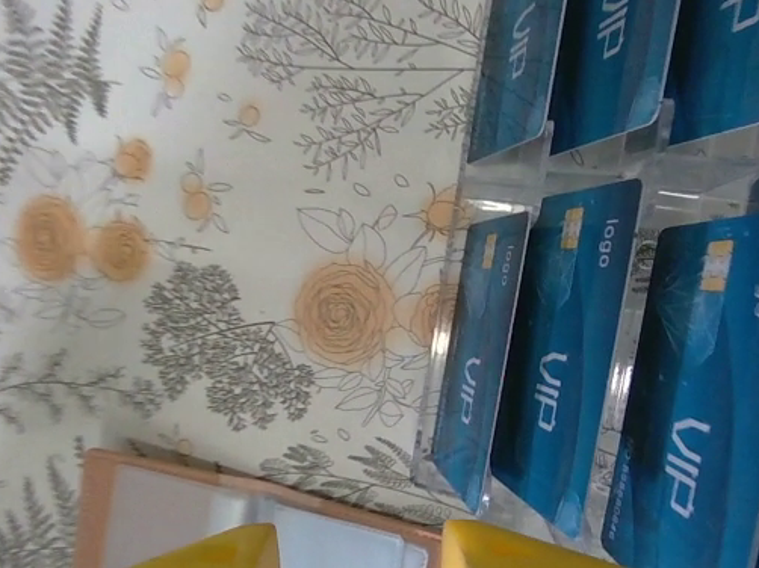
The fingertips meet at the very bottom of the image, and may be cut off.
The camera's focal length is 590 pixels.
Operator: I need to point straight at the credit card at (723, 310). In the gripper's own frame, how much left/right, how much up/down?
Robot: Right: 0.076 m and up: 0.023 m.
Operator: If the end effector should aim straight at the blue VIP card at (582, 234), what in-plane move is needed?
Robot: Right: 0.057 m and up: 0.030 m.
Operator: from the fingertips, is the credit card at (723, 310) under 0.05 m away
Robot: No.
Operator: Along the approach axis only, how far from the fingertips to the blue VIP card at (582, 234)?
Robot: Around 0.074 m.
